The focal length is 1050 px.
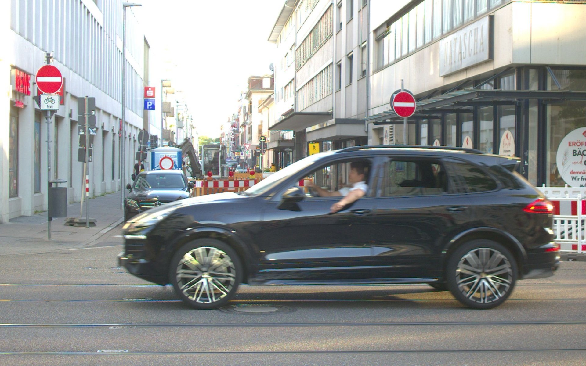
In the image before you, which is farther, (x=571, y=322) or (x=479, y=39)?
(x=479, y=39)

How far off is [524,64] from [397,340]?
14.6 meters

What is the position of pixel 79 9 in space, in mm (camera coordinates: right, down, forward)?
(-7320, -5815, 36141)

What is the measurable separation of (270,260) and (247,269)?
0.82ft

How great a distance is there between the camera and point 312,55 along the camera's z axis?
73265 mm

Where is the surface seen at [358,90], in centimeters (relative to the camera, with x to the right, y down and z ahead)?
(316, -416, 4917)

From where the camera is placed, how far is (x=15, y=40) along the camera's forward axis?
973 inches

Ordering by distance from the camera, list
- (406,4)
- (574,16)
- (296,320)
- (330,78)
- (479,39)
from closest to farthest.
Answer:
(296,320) < (574,16) < (479,39) < (406,4) < (330,78)

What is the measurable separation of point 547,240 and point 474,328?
1843 mm

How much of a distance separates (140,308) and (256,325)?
142cm

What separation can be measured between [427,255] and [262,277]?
1.75 metres

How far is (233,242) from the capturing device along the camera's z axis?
1075cm

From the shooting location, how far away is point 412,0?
34904 mm

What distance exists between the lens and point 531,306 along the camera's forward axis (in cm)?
1100

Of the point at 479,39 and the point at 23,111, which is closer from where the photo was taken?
the point at 479,39

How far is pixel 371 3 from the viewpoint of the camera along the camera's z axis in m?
45.6

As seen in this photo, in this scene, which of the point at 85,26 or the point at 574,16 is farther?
the point at 85,26

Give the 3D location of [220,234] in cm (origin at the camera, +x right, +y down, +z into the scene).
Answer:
(-72, 57, 1073)

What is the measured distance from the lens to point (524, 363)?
8.15 metres

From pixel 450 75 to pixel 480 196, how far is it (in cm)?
1841

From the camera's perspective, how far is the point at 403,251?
1088cm

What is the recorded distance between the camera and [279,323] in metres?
10.1

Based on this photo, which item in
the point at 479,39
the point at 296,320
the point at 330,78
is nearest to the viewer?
the point at 296,320
